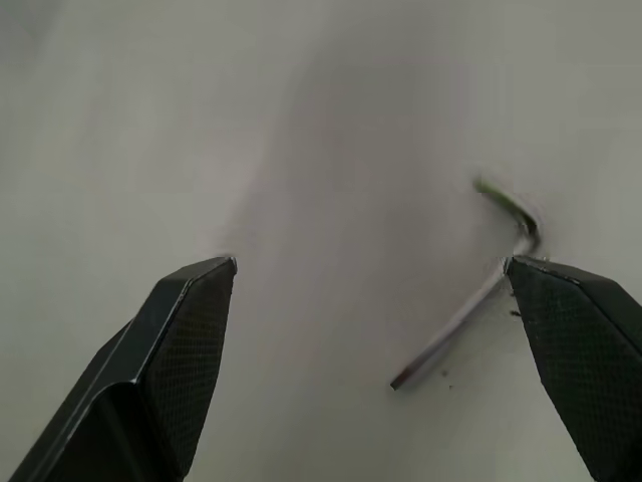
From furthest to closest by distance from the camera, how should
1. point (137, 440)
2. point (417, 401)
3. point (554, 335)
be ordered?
point (417, 401)
point (554, 335)
point (137, 440)

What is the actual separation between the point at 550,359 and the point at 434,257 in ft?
0.168

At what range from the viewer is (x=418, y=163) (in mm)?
136

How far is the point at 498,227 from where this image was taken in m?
0.124

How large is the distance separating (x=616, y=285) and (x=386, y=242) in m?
0.069

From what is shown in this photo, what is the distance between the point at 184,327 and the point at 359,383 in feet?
0.225

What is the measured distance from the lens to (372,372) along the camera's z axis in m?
0.122

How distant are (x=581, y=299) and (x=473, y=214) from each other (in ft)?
0.190

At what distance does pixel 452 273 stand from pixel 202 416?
0.085 m

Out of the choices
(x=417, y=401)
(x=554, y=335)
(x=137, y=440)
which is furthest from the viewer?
(x=417, y=401)

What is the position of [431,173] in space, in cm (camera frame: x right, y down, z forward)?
(3.9, -2.3, 13.4)

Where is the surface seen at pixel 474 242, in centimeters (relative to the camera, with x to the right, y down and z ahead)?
(5.0, 0.1, 12.5)

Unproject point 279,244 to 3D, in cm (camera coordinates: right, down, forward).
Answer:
(-1.3, 0.1, 14.1)

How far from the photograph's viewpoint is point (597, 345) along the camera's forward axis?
0.223 ft

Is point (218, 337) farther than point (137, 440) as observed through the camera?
Yes

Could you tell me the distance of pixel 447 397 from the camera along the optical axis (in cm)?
11.4

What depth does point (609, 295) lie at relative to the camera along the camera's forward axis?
7.0 cm

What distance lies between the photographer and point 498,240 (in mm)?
123

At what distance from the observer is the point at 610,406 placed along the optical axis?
6.5cm

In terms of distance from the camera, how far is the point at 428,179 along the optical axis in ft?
0.439

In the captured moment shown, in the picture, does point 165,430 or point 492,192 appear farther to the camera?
point 492,192

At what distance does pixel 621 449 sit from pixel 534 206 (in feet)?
0.248
